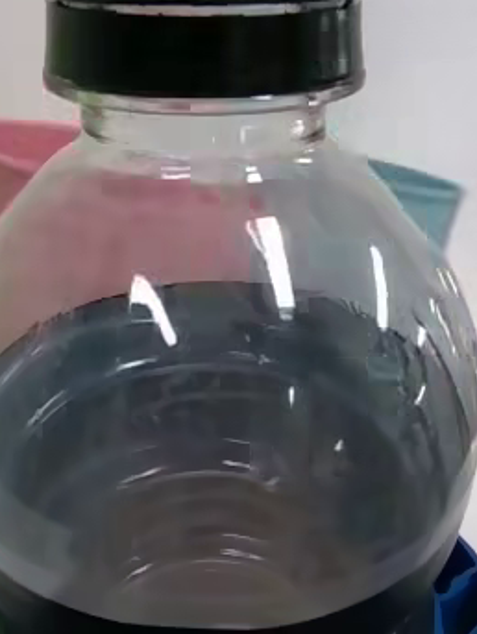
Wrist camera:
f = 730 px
**Range to pixel x=379, y=10 in inches? A rough figure will do. Format: JSON**
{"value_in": 23}

**Pick the farther one: pixel x=453, y=185 or pixel x=48, y=146. Format: JSON**
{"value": "pixel x=453, y=185"}

**I'd like the distance from the camera to pixel x=32, y=132. Measure in inches. A rough figure will do. Format: JSON**
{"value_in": 16}

**I'd like the distance from the camera to pixel x=472, y=209. Measure in inches. A rough figure will do. Format: JSON**
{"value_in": 29}

